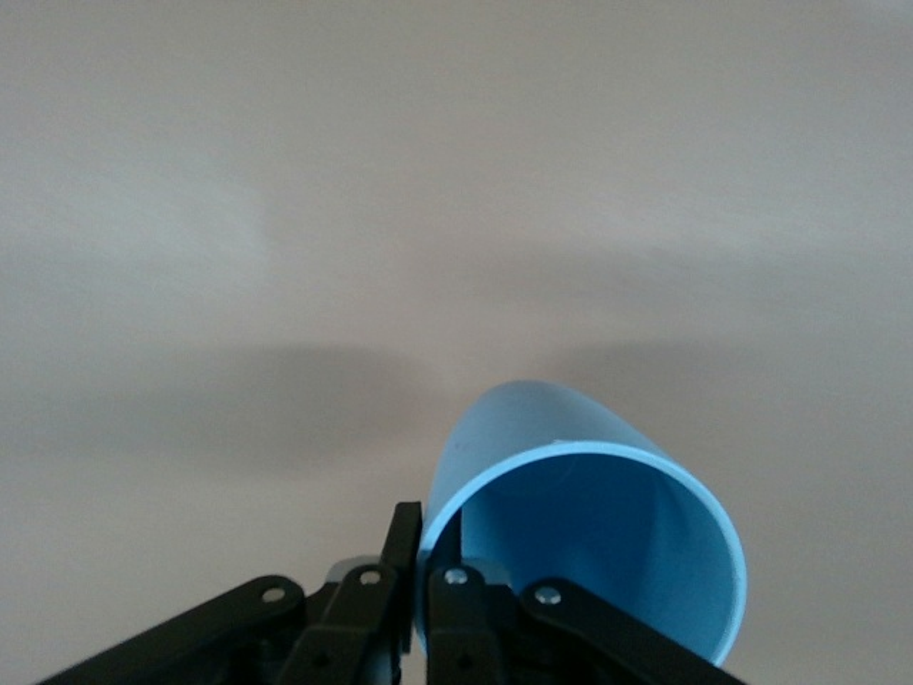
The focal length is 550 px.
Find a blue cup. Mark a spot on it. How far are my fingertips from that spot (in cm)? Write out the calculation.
Where the fingertips would meet: pixel (426, 557), depth ~ 16.4 cm
Blue cup: pixel (599, 530), depth ~ 20.9 cm
Forward = object depth - fingertip depth = 20.9 - 16.4 = 4.5 cm
Right of the fingertips ~ 6.3 cm
Down from the fingertips ~ 0.7 cm
Distance = sqrt(forward**2 + right**2 + down**2) = sqrt(4.5**2 + 6.3**2 + 0.7**2) = 7.8 cm
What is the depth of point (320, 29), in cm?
28.5
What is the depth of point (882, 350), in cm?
34.7
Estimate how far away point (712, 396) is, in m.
0.339
